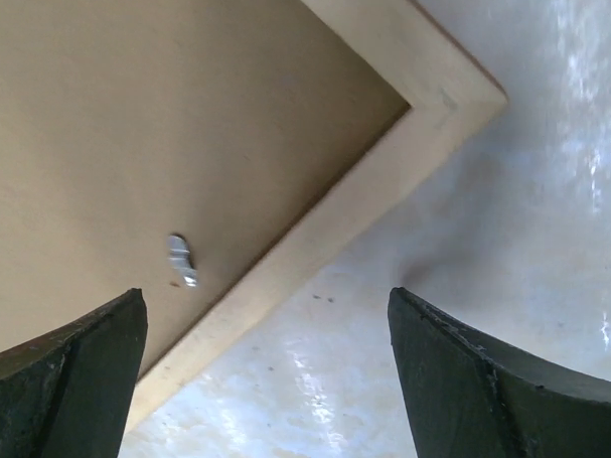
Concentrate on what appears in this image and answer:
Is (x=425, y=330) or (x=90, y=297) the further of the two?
(x=90, y=297)

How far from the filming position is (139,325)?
0.134 meters

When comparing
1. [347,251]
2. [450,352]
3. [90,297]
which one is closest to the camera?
[450,352]

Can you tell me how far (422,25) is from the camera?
0.370ft

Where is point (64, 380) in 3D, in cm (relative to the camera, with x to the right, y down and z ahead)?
(-4.9, 3.1, 8.4)

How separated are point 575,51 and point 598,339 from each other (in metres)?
0.090

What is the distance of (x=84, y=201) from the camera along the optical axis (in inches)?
6.87

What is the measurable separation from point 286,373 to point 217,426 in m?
0.064

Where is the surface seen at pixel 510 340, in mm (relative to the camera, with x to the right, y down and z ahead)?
(70, 38, 152)

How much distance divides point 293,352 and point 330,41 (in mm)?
122

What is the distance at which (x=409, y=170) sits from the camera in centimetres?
13.1

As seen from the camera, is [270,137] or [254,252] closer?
[270,137]

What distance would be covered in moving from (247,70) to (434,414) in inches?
4.26

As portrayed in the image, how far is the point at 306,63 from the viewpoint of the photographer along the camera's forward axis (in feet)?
0.414

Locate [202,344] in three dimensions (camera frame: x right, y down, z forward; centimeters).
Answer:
(-4.6, 5.2, 19.1)

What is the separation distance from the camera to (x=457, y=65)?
115 millimetres

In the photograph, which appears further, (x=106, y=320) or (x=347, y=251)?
(x=347, y=251)

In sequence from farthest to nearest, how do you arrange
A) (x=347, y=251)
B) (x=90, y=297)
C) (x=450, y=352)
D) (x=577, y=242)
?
(x=90, y=297) → (x=347, y=251) → (x=577, y=242) → (x=450, y=352)

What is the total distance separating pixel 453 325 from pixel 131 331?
0.089m

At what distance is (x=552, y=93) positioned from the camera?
0.376 ft

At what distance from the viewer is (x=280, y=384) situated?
0.639ft

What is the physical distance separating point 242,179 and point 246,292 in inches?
1.85

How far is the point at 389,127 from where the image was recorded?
0.128m
